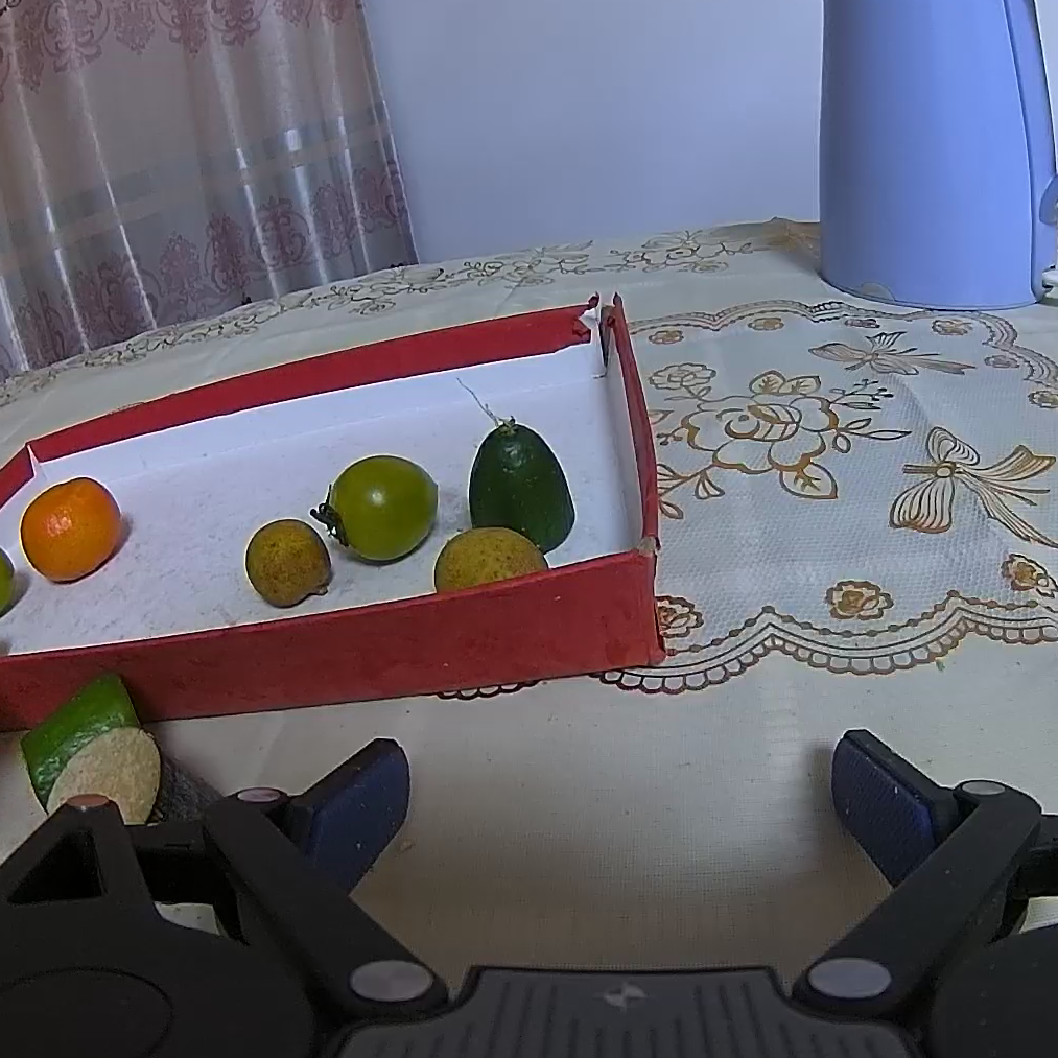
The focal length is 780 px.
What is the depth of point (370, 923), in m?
0.064
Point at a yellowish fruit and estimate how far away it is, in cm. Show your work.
Position in the image: (480, 554)
Edge pixels: (436, 566), (534, 544)
Span in pixels = sqrt((534 - 436)^2 + (566 - 544)^2) = 100 px
Actual span: about 2.6 cm
Distance from the camera = focal length * actual span / span in pixels = 780 * 2.6 / 100 = 20.3 cm
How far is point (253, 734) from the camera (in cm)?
18.7
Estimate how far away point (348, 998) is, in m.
0.053
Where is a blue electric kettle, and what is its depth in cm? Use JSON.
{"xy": [944, 201], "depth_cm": 36.6}
